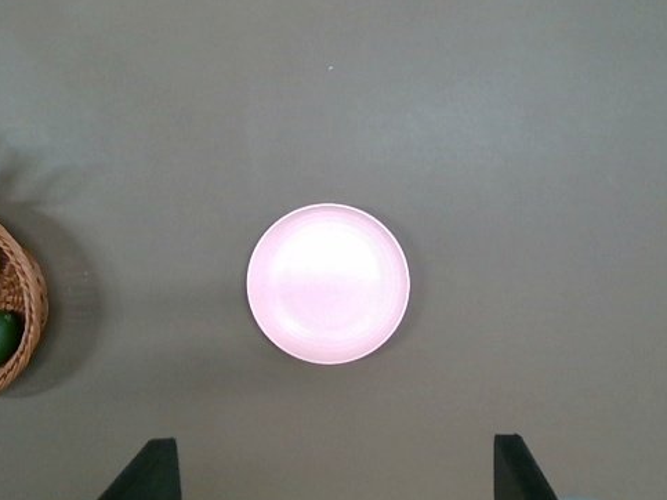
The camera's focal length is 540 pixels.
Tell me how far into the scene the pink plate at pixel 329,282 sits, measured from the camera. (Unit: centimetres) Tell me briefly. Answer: The pink plate at pixel 329,282 appears at a camera distance of 66.5 cm.
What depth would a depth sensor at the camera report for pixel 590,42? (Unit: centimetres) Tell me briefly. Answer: Measured from the camera, pixel 590,42 is 62.0 cm away.
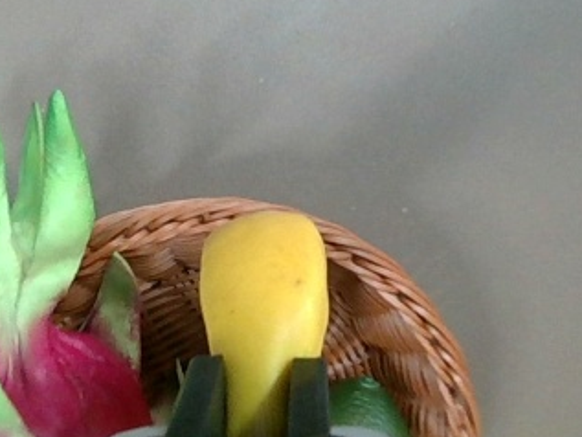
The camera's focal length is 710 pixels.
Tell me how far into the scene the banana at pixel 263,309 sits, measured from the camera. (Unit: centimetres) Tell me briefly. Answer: The banana at pixel 263,309 appears at a camera distance of 16.4 cm.
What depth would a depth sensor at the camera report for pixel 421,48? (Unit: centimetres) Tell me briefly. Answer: Measured from the camera, pixel 421,48 is 37.4 cm away.
